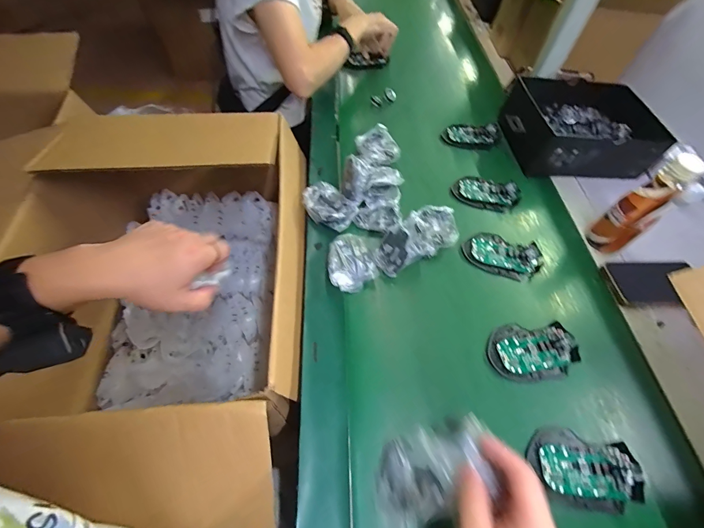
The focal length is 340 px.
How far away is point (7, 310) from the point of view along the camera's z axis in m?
0.293

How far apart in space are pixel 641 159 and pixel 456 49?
0.722 meters

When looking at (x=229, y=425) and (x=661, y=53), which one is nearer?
(x=229, y=425)

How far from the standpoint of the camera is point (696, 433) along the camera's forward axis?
405 mm

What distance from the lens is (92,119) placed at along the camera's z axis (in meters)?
0.594

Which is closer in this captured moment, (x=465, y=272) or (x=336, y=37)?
(x=465, y=272)

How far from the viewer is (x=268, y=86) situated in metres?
0.803

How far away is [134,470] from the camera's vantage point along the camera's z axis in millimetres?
356

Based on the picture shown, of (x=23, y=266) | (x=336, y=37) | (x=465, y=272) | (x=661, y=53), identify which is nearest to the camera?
(x=23, y=266)

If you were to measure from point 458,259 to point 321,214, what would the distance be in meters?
0.222

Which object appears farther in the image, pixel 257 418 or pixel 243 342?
pixel 243 342

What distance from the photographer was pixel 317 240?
1.675 feet

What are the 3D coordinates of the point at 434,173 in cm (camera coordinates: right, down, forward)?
(16.0, -17.5, 65.2)

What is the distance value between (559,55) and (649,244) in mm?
391

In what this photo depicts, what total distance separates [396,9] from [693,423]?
5.207 feet

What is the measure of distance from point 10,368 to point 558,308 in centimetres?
65.2

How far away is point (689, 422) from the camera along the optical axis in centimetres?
41.3

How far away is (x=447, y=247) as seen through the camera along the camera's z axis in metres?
0.506

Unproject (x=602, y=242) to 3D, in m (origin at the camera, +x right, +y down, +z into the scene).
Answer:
(0.396, -0.033, 0.532)

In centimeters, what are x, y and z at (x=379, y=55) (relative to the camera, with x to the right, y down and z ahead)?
(6.4, -47.5, 76.3)

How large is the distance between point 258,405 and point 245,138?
1.514ft

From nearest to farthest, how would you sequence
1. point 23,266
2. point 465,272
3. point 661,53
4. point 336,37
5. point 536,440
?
point 23,266 → point 536,440 → point 465,272 → point 336,37 → point 661,53

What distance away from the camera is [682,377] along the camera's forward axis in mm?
437
